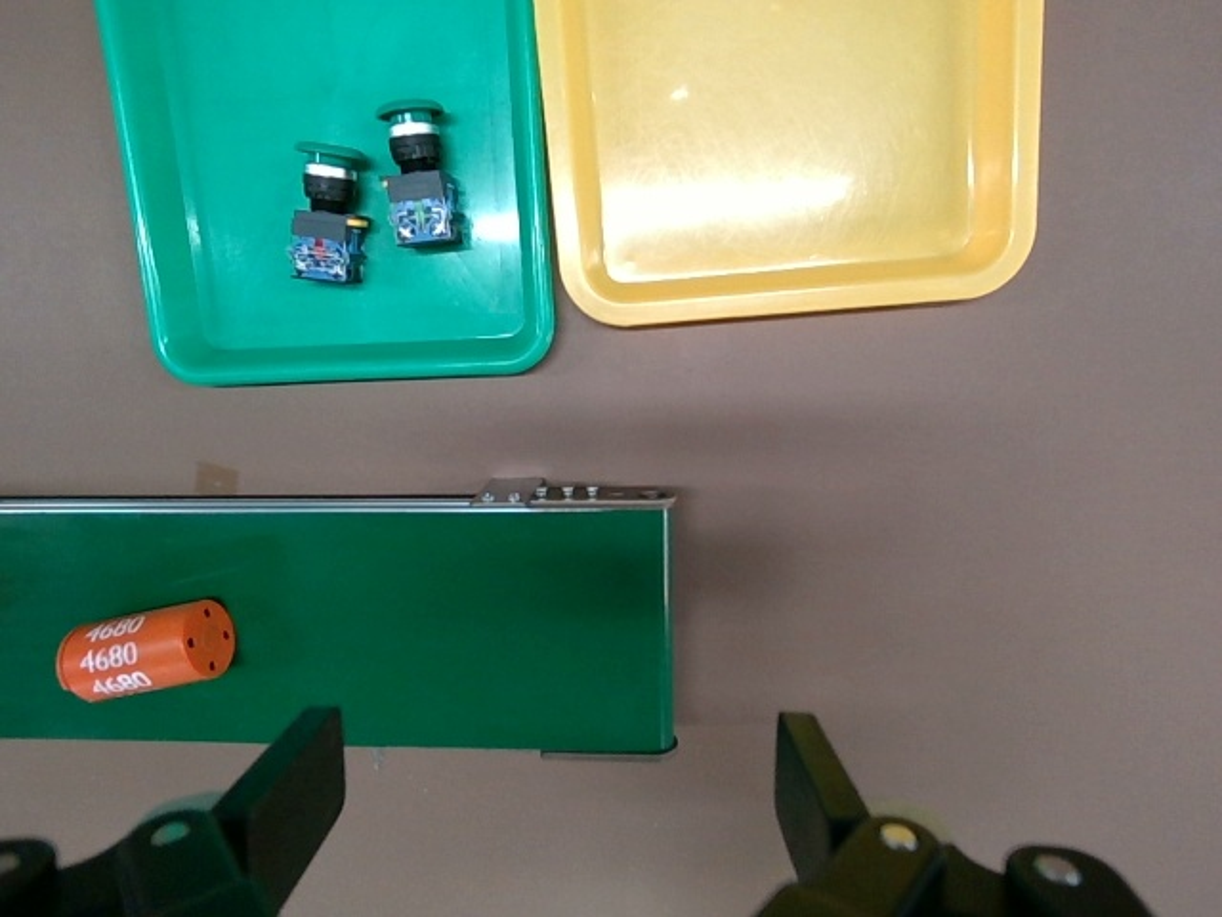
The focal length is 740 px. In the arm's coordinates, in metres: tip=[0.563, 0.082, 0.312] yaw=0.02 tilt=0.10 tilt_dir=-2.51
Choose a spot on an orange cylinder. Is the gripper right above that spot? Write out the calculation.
Orange cylinder: pixel (180, 644)
Going straight down, the gripper lands at: (634, 469)
Offset right in the image ≈ -0.252 m
Offset up in the image ≈ -0.081 m
Image right, in the arm's axes = (cos(yaw), sin(yaw)) = (cos(0.02), sin(0.02)) = (1.000, 0.020)
Image up, in the arm's axes = (-sin(yaw), cos(yaw)) = (-0.020, 1.000)
Move = offset right × image right + offset up × image up = -0.252 × (1.000, 0.020) + (-0.081) × (-0.020, 1.000) = (-0.250, -0.086) m
Target = tip + move = (0.563, 0.082) + (-0.250, -0.086) = (0.313, -0.004) m
Length of the move = √((-0.250)² + (-0.086)²) = 0.264 m
Lined up (within 0.02 m)? 0.264 ≥ 0.02, so no
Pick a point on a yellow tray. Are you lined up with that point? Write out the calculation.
Yellow tray: pixel (760, 157)
Going straight down, the gripper lands at: (634, 469)
Offset right in the image ≈ 0.077 m
Offset up in the image ≈ 0.187 m
Image right, in the arm's axes = (cos(yaw), sin(yaw)) = (cos(0.02), sin(0.02)) = (1.000, 0.020)
Image up, in the arm's axes = (-sin(yaw), cos(yaw)) = (-0.020, 1.000)
Move = offset right × image right + offset up × image up = 0.077 × (1.000, 0.020) + 0.187 × (-0.020, 1.000) = (0.073, 0.189) m
Target = tip + move = (0.563, 0.082) + (0.073, 0.189) = (0.636, 0.271) m
Length of the move = √(0.073² + 0.189²) = 0.203 m
Lined up (within 0.02 m)? 0.203 ≥ 0.02, so no
